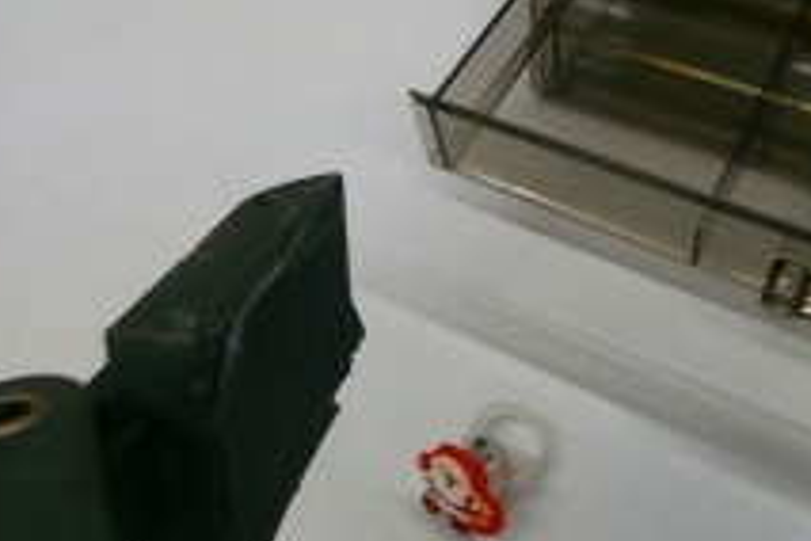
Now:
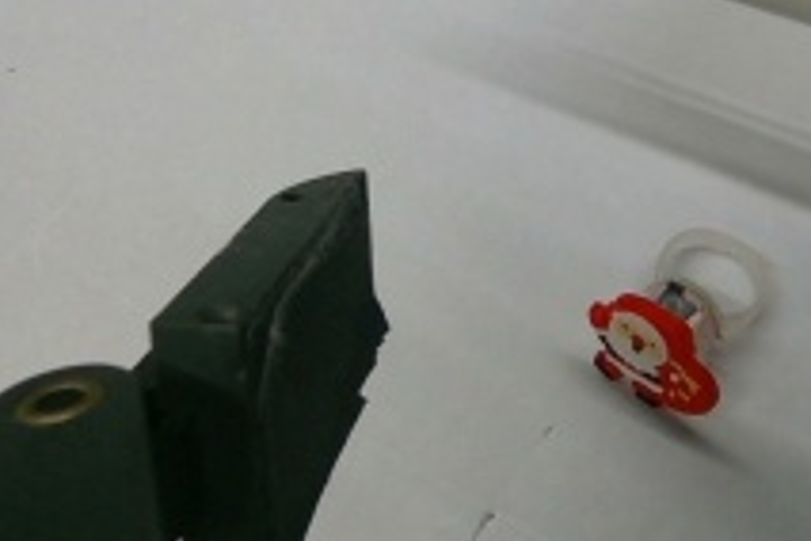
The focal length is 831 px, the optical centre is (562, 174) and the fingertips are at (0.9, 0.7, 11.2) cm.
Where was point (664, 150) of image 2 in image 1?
[485, 343]
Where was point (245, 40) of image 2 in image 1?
[171, 245]
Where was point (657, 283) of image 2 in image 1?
[469, 438]
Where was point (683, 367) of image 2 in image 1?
[481, 498]
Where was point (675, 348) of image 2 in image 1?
[475, 483]
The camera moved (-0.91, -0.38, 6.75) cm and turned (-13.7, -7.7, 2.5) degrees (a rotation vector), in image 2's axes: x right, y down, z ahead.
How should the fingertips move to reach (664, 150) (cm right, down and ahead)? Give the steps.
Match in image 1: (485, 343)
Lens distortion: small
With the camera's turn undone = (485, 343) rotated by (13.7, 7.7, -2.5) degrees = (601, 142)
Parallax in x = 601 − 664 = -63 px
Pixels from centre = 601 − 562 = 39 px
Depth = (focal length × move right − pixels from centre × move ahead) / parallax = (831 × (-0.91) − 39 × 6.75) / (-63) = (-756.21 − 263.25) / (-63) = -1019.46 / (-63) = 16.2 cm
Right of the camera = (x − centre x) × depth / focal length = (664 − 562) × 16.2 / 831 = 2.0 cm
Down from the camera = (y − centre y) × depth / focal length = (150 − 174) × 16.2 / 831 = -0.5 cm
From the fingertips = (right, down, depth) − fingertips = (2.0, -0.5, 16.2) − (0.9, 0.7, 11.2) = (1.1, -1.2, 5.0) cm
Between the fingers? no
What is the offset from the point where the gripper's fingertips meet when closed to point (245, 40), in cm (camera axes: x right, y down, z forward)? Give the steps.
Match in image 1: (171, 245)
Lens distortion: small
With the camera's turn undone = (171, 245) rotated by (13.7, 7.7, -2.5) degrees = (298, 60)
Parallax in x = 298 − 245 = 53 px
Pixels from centre = 298 − 562 = -264 px
Depth = (focal length × move right − pixels from centre × move ahead) / parallax = (831 × (-0.91) − (-264) × 6.75) / 53 = (-756.21 − (-1782)) / 53 = 1025.79 / 53 = 19.4 cm
Right of the camera = (x − centre x) × depth / focal length = (245 − 562) × 19.4 / 831 = -7.4 cm
Down from the camera = (y − centre y) × depth / focal length = (40 − 174) × 19.4 / 831 = -3.1 cm
From the fingertips = (right, down, depth) − fingertips = (-7.4, -3.1, 19.4) − (0.9, 0.7, 11.2) = (-8.3, -3.8, 8.2) cm
Between the fingers? no
